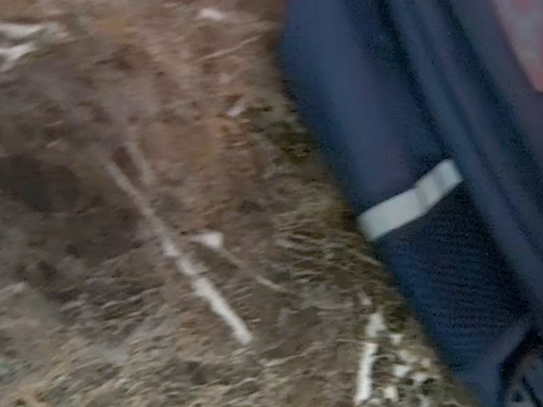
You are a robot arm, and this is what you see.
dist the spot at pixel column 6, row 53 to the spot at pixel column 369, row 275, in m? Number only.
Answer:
0.161
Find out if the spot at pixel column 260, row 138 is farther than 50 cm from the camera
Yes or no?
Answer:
no
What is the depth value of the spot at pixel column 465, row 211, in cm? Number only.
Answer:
23.3
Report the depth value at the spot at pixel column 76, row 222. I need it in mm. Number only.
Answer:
225
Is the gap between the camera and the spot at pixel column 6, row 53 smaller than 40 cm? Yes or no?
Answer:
yes
